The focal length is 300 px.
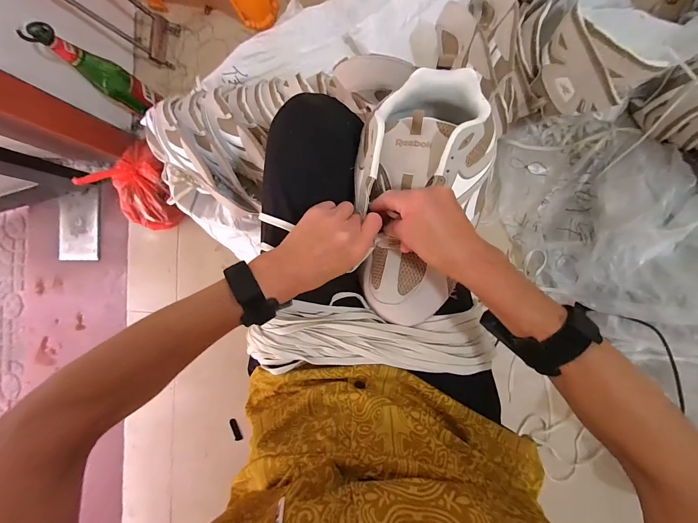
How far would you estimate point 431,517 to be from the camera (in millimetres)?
217

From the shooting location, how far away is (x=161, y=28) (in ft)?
2.449

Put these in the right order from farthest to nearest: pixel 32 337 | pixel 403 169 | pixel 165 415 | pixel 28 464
pixel 32 337 → pixel 165 415 → pixel 403 169 → pixel 28 464

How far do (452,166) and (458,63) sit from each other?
0.372 metres

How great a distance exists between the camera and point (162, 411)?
2.420 ft

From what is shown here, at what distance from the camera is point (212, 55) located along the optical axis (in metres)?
0.793

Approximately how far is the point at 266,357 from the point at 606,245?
0.630 metres

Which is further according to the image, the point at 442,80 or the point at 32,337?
the point at 32,337

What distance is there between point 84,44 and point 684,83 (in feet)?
3.882

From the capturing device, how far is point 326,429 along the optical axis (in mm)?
307

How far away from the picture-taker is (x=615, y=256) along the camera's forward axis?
549mm

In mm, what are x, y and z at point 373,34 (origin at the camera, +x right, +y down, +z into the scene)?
(50, -468, 621)

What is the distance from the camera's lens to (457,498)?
228mm

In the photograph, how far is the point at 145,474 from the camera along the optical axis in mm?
747

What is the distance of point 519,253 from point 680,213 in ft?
0.826

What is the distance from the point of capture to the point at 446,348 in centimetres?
33.0

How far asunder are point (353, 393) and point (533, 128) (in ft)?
2.170

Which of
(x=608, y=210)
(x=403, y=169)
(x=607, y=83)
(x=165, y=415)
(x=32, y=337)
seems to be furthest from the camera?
(x=32, y=337)

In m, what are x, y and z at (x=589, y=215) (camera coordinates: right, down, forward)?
(0.491, -0.095, 0.615)

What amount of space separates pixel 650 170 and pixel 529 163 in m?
0.194

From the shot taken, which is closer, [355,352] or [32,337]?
[355,352]

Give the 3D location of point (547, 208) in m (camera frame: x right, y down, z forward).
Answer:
(0.425, -0.114, 0.645)

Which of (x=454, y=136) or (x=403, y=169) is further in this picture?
(x=403, y=169)
